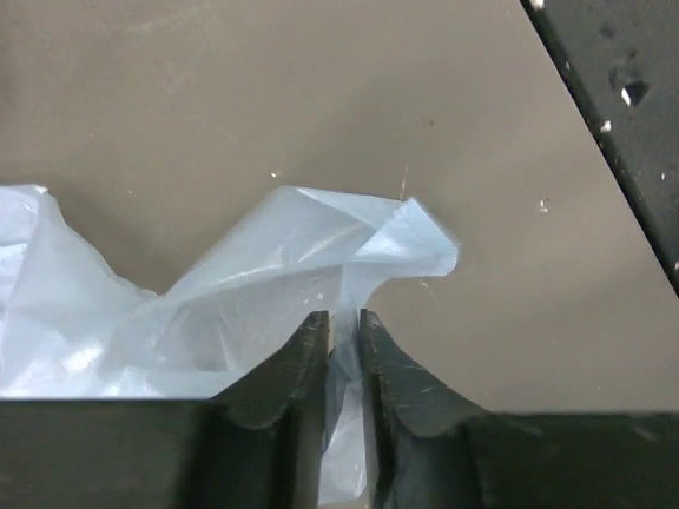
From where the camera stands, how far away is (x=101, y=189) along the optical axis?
0.211 meters

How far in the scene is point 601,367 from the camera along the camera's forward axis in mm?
183

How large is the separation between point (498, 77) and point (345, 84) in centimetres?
5.0

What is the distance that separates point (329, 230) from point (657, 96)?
0.116m

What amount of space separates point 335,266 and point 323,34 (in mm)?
86

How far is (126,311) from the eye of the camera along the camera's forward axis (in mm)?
214

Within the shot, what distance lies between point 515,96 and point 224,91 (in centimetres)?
10.4

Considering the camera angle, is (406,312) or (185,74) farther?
(406,312)

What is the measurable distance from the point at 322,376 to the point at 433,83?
102 millimetres

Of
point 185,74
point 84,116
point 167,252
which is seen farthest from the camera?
point 167,252

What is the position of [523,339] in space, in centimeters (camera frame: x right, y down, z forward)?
(7.6, 3.5, 18.7)

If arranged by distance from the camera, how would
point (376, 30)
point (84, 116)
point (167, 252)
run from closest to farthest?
point (376, 30), point (84, 116), point (167, 252)

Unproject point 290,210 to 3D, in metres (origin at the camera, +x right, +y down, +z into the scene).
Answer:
(-0.020, -0.018, 0.188)

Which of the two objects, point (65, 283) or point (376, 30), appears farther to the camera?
point (65, 283)

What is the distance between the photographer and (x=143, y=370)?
200 millimetres

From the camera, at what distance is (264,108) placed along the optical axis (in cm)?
17.3

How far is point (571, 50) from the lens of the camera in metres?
0.137

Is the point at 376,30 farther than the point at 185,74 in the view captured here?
No

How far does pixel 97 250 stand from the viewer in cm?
23.0

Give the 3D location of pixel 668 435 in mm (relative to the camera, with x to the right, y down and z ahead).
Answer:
(23, 13, 32)

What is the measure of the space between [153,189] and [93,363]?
82 mm

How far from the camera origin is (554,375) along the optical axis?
191 millimetres

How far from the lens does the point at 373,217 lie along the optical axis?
7.01 inches
